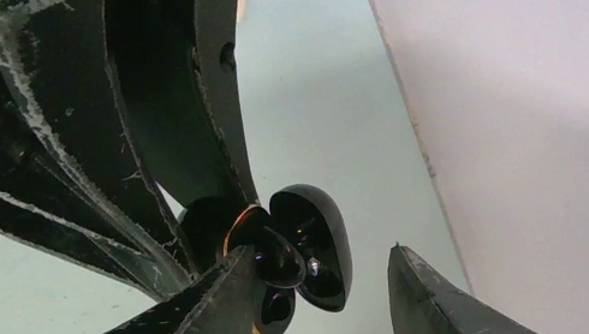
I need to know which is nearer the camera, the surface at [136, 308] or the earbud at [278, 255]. the earbud at [278, 255]
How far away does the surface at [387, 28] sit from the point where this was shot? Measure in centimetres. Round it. 75cm
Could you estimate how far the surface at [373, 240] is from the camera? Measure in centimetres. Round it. 66cm
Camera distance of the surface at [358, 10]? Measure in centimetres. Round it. 72cm
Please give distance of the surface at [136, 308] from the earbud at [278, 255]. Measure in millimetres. 344mm
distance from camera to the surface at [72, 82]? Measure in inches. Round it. 4in
